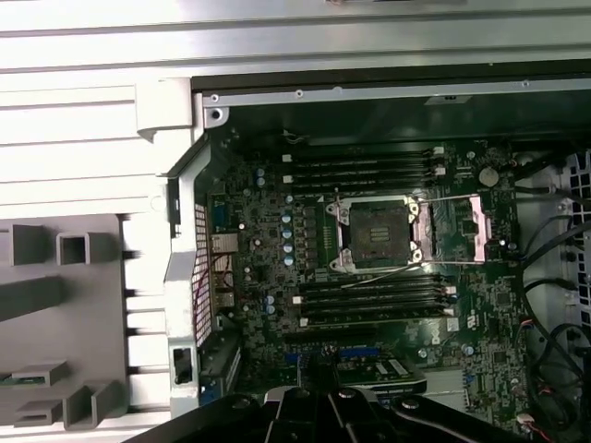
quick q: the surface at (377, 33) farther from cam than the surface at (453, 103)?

yes

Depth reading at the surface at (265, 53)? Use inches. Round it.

15

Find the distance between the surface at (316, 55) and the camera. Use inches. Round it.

15

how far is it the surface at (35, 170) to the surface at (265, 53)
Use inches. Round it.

11

